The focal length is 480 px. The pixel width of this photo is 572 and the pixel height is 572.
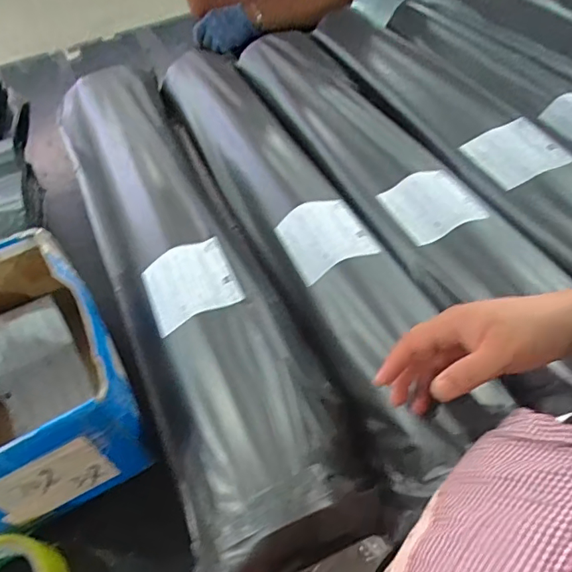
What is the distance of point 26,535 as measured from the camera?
0.463 meters

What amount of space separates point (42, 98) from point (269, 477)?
108.3 centimetres

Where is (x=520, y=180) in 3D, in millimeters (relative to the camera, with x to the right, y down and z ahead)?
(293, -130, 614)

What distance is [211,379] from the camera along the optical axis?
46.0cm

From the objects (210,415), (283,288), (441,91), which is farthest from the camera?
(441,91)

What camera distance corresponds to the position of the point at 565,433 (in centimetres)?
27.8

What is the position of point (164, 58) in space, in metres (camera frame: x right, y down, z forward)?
(-0.303, -0.565, 1.244)

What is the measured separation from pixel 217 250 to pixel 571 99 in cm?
55.9

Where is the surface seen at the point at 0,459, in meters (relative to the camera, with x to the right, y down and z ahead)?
(-0.244, 0.149, 0.396)

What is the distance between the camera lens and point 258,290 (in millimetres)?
545

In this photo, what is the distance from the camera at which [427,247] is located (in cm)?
56.9

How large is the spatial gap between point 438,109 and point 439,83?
58 millimetres

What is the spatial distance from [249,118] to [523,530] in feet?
2.165

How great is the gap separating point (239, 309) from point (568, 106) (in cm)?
56.0

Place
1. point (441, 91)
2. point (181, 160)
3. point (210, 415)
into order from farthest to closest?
point (441, 91)
point (181, 160)
point (210, 415)

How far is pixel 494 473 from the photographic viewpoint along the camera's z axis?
0.287 meters

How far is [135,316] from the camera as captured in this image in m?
0.554

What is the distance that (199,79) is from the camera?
0.823m

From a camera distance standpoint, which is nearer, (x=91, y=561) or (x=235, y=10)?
(x=91, y=561)

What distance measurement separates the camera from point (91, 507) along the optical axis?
49.4 cm

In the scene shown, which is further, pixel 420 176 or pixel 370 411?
pixel 420 176

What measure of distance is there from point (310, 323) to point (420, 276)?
5.37 inches

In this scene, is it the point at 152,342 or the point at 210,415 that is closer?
the point at 210,415
